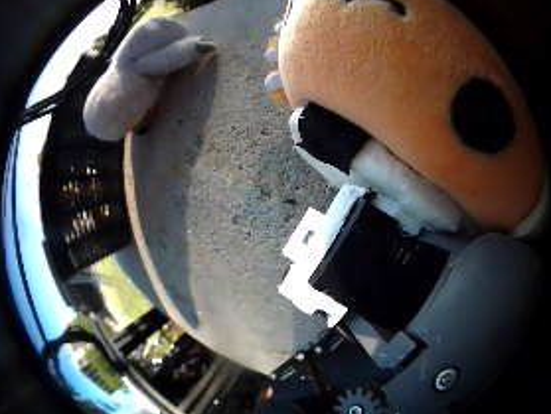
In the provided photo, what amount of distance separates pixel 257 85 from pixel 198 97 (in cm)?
5.4

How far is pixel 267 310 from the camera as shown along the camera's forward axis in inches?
4.43

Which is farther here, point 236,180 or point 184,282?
point 184,282

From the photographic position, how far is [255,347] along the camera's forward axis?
0.446ft

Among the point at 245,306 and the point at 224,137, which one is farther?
the point at 245,306

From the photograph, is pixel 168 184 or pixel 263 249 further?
pixel 168 184

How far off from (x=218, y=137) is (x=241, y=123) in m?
0.02

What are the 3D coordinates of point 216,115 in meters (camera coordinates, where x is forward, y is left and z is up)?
(0.095, 0.043, 0.067)

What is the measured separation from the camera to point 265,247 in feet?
0.33

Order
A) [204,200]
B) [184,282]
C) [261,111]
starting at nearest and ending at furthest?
[261,111], [204,200], [184,282]

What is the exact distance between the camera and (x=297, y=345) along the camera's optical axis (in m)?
0.11

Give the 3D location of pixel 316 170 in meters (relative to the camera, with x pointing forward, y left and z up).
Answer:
(0.081, -0.023, 0.020)

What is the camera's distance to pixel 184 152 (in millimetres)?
109

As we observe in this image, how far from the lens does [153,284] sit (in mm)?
191

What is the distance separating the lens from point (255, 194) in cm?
9.5

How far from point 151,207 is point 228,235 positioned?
11.2 cm

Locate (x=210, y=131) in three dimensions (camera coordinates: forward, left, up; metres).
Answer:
(0.098, 0.048, 0.056)

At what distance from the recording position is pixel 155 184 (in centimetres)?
12.9

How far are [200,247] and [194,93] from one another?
13.5cm

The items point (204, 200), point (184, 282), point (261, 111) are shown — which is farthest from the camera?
point (184, 282)

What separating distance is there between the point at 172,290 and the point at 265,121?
0.23 meters

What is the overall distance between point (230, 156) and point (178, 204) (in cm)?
6.9

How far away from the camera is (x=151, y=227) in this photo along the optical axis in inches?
5.77
